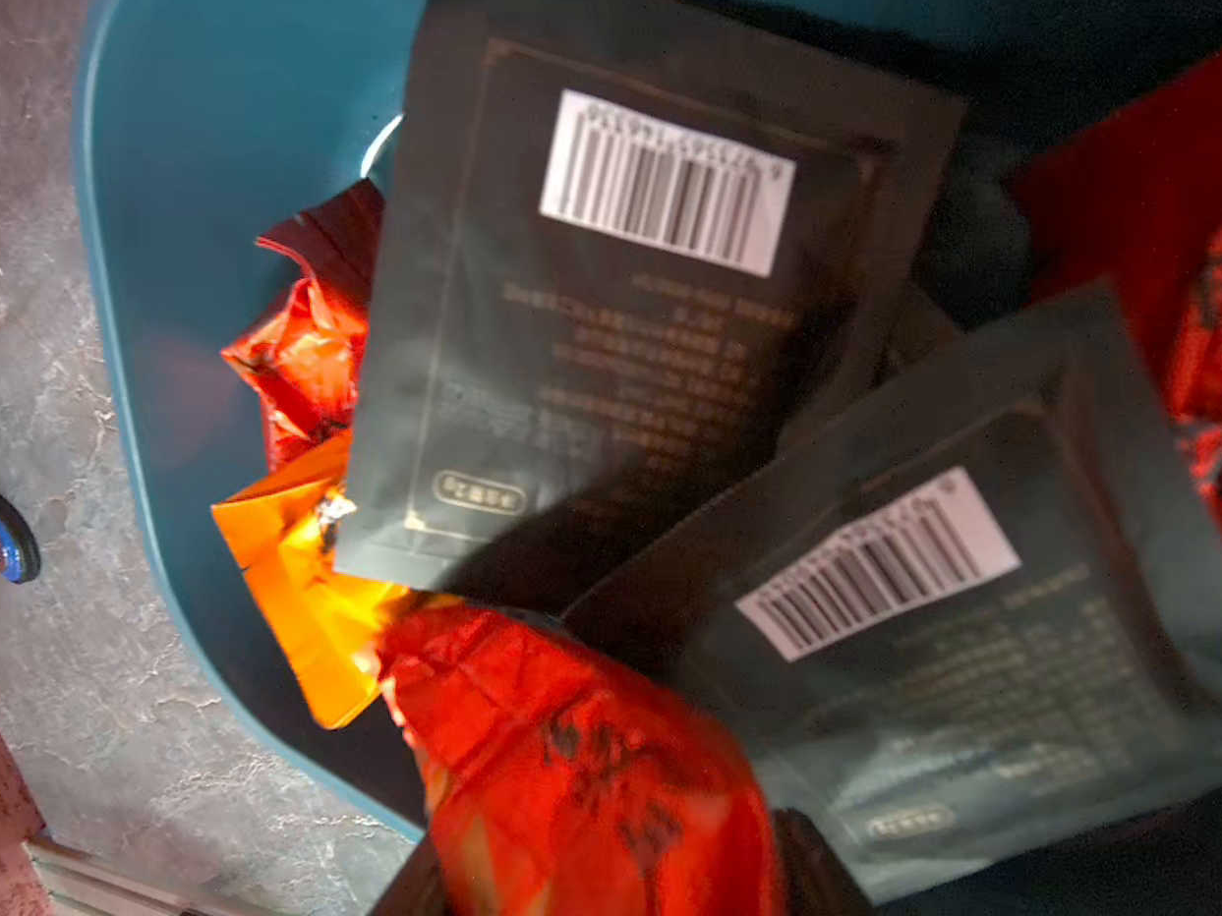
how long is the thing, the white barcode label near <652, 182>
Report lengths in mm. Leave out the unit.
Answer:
37
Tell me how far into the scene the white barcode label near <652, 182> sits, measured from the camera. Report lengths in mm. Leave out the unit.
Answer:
102
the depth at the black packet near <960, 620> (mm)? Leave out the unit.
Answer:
96
